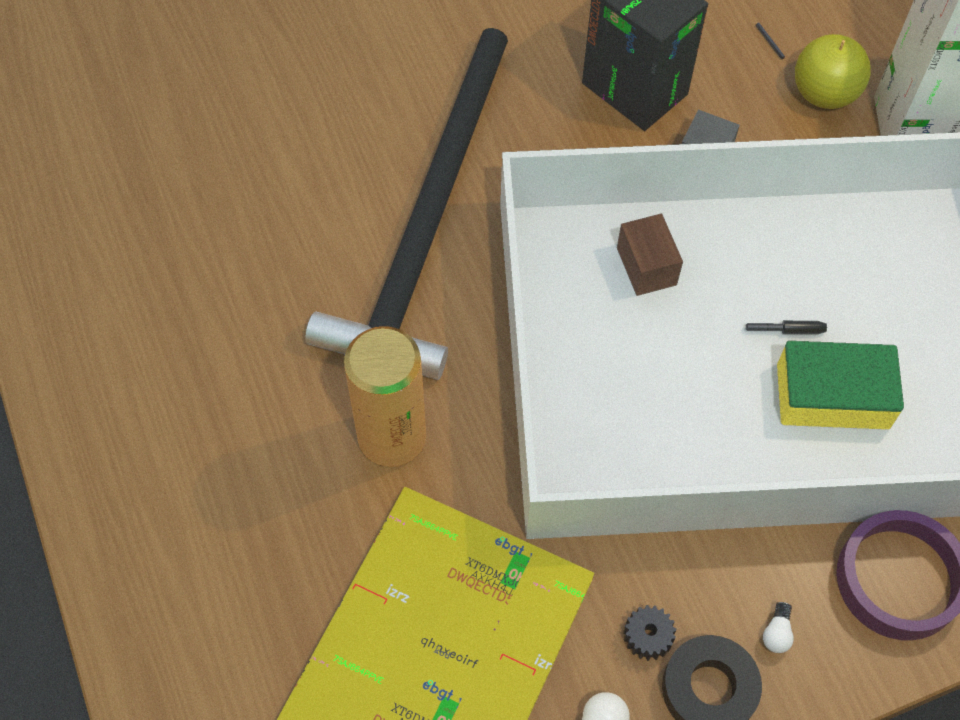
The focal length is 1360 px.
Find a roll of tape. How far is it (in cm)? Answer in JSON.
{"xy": [721, 660], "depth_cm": 95.6}
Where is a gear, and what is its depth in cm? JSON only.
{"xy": [653, 624], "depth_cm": 97.1}
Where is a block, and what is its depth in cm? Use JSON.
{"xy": [649, 254], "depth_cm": 108.6}
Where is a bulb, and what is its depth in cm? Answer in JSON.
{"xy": [779, 629], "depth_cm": 96.5}
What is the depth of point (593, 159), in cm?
109.5
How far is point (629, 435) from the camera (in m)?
1.05
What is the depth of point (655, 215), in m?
1.10
